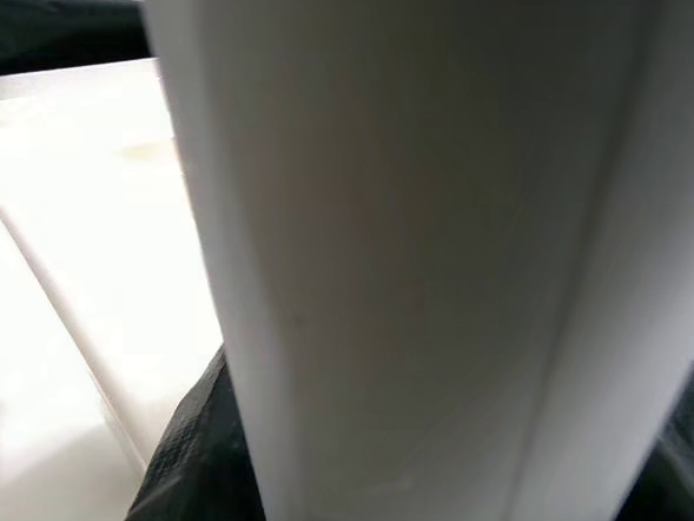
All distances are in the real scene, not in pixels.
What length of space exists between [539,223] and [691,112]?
0.018 meters

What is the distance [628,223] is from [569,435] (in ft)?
0.097

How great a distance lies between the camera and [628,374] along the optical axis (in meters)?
0.061

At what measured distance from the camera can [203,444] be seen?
2.41 inches

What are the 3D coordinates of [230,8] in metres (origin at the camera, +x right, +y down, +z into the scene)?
(-0.012, -0.026, 0.049)

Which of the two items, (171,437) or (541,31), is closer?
(541,31)

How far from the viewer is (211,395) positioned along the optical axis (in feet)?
0.224

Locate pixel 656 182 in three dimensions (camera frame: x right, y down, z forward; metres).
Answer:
(0.032, -0.008, 0.049)

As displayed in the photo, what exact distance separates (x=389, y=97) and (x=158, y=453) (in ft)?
0.178

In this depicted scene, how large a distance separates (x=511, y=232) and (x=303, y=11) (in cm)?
3.1

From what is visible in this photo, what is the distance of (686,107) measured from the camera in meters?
0.046

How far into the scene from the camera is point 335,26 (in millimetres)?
46

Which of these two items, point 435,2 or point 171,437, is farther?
point 171,437

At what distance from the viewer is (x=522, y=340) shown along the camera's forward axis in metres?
0.055

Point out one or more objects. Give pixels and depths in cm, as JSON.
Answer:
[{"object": "held leg", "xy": [418, 248], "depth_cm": 5.1}]

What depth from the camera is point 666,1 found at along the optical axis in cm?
4.1

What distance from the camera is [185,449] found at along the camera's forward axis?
6.2cm
